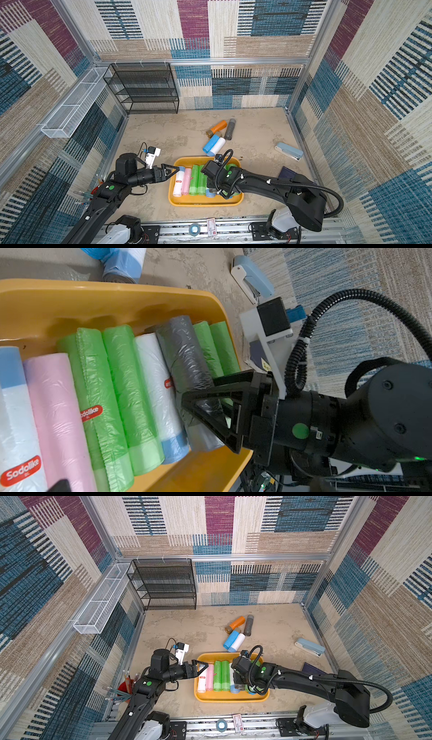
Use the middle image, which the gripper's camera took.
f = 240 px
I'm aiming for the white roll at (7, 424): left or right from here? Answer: Left!
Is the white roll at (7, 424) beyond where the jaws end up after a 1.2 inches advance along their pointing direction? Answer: Yes.
